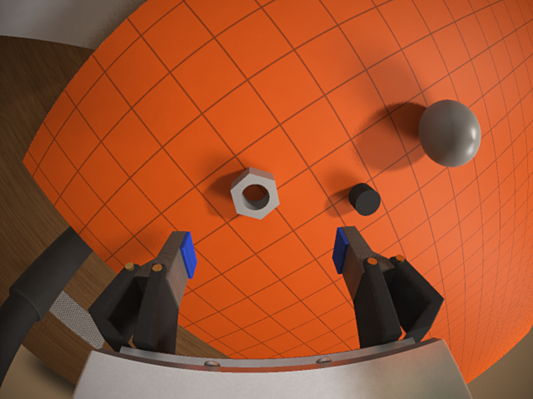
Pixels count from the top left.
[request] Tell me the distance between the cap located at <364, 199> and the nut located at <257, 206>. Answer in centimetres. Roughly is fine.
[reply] Best guess: 10 centimetres.
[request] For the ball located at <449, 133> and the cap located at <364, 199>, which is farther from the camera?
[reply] The cap, by depth.
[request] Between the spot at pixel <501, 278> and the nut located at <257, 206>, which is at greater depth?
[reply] The spot at pixel <501, 278>, by depth.
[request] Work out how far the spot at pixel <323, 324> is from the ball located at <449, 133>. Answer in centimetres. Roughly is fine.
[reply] 29 centimetres or so.
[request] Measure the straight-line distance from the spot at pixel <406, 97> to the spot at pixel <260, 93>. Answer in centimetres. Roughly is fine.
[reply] About 14 centimetres apart.
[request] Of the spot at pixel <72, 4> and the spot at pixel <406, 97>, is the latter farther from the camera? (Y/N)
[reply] N
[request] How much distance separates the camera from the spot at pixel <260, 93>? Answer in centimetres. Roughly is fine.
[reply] Roughly 19 centimetres.
